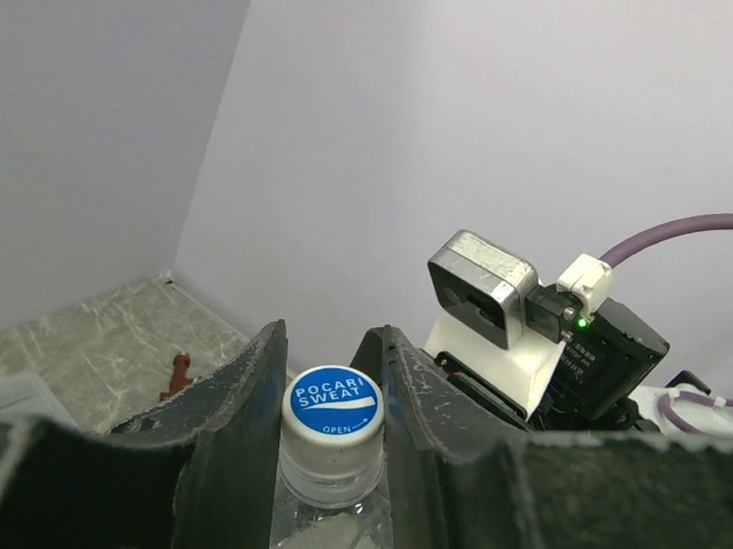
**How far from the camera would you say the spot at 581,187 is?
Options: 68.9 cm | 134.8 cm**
68.9 cm

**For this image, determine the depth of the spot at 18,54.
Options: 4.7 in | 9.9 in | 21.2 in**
21.2 in

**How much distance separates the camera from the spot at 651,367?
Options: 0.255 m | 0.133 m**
0.255 m

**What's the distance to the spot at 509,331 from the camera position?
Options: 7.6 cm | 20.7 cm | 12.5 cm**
20.7 cm

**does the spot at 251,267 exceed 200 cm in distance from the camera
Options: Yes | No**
No

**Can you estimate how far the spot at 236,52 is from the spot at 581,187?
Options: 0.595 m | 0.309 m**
0.595 m

